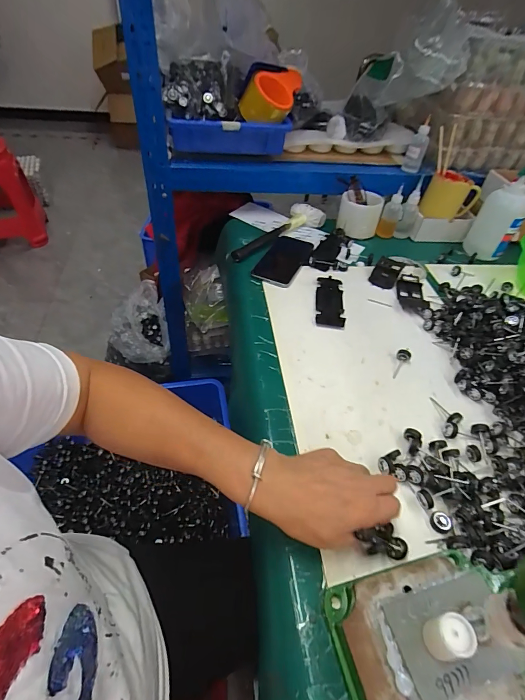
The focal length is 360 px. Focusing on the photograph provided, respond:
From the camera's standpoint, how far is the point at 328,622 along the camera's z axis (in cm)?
30.8

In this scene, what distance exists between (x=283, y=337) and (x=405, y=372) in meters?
0.19

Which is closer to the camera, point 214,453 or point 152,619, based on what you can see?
point 214,453

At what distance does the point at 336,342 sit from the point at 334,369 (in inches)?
2.26

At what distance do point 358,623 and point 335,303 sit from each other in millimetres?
442

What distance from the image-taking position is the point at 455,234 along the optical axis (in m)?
0.80

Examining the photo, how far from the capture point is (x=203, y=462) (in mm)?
324

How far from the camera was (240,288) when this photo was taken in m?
0.65

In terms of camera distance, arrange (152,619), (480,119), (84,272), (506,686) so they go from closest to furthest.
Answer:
1. (506,686)
2. (152,619)
3. (480,119)
4. (84,272)

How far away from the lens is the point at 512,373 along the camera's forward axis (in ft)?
1.59

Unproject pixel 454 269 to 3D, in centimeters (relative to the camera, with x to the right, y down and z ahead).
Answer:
(38.4, -16.1, 72.1)

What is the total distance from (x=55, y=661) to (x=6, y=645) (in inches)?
1.58

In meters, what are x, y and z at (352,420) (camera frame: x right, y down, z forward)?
(0.114, 0.089, 0.457)

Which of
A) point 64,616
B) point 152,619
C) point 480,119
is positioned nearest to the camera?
point 64,616

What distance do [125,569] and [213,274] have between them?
0.68 meters

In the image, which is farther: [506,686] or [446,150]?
[446,150]

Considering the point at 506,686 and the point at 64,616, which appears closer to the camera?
the point at 64,616

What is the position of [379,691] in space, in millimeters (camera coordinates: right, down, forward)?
(84, 245, 258)

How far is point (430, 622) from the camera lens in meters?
0.28

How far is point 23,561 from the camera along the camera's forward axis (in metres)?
0.21

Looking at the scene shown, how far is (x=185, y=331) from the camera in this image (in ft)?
3.59

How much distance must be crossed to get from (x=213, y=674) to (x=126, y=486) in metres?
0.56

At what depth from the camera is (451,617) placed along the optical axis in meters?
0.26
